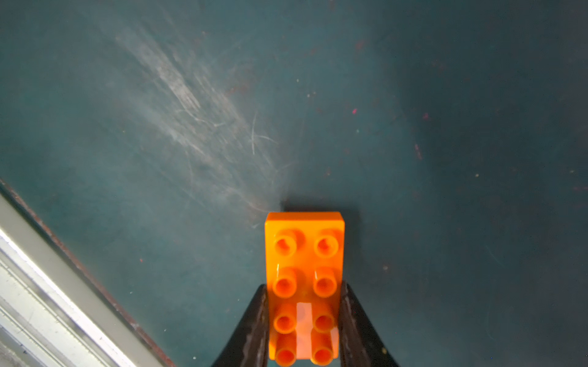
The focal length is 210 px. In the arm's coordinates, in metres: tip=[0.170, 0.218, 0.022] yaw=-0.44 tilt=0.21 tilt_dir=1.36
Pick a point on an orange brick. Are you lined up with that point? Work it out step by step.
Orange brick: at (305, 237)
Going straight down, the gripper lands at: (296, 299)
Gap right in the picture ≈ 0.004 m
Gap up in the picture ≈ 0.035 m
Picture right, in the arm's axes = (cos(yaw), sin(yaw)) = (cos(-0.44), sin(-0.44)) = (0.905, -0.426)
Picture up, in the arm's axes = (-sin(yaw), cos(yaw)) = (0.426, 0.905)
Move = gap right × picture right + gap up × picture up = 0.004 × (0.905, -0.426) + 0.035 × (0.426, 0.905) = (0.019, 0.030) m
Target = tip + move = (0.170, 0.218) + (0.019, 0.030) = (0.189, 0.248) m
Length of the move = √(0.019² + 0.030²) = 0.036 m
Lined up (within 0.02 m)? 0.036 ≥ 0.02, so no
